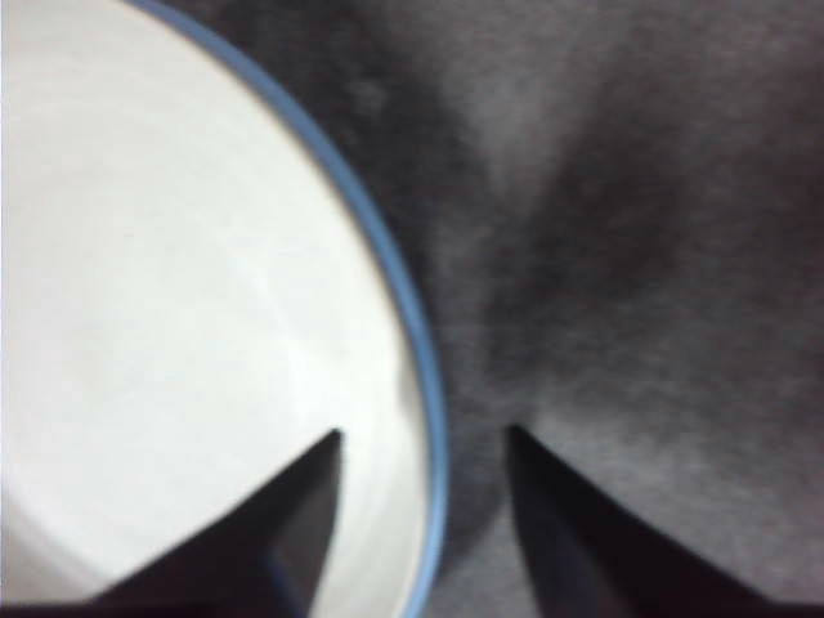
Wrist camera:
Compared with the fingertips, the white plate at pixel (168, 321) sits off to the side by 68 millimeters left.
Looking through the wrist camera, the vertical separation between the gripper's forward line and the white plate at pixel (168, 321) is 13 millimeters up.
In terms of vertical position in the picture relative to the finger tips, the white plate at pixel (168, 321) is further up.
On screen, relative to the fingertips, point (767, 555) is lower.
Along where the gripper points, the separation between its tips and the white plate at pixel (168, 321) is 38 millimeters.
